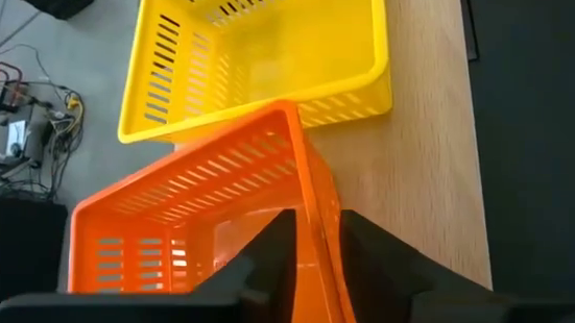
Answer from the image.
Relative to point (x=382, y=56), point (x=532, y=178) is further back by 13.0 cm.
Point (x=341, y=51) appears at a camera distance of 19.6 cm.
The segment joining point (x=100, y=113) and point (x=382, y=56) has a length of 260.2 cm.
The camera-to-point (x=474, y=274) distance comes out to 13.4 cm.
